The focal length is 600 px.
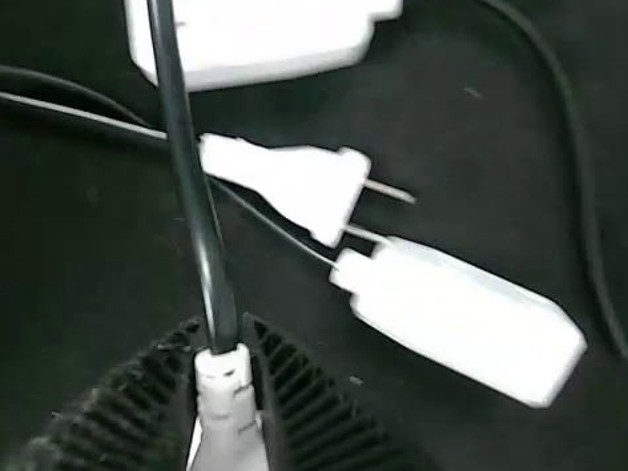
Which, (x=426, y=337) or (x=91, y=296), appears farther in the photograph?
(x=91, y=296)

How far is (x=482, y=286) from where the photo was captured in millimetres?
141

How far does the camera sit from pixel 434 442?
18.4 cm

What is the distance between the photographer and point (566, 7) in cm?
15.1

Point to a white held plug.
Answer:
[226,461]

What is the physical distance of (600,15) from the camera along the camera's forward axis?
0.500ft

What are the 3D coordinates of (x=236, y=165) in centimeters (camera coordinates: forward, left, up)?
(14.6, 1.9, 1.7)

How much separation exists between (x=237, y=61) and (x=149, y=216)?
0.049 meters

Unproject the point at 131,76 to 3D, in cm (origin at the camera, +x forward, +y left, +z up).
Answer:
(14.8, 4.5, 3.9)

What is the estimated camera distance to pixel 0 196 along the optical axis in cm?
15.3

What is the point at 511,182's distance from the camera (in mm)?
163

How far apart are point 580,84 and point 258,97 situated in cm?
8.0

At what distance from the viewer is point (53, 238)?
0.158 m

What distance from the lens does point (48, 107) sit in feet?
0.481

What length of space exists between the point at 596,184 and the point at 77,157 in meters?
0.134

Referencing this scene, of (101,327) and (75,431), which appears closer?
(75,431)

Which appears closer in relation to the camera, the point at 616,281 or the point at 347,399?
the point at 347,399

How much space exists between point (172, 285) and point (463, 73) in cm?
9.3
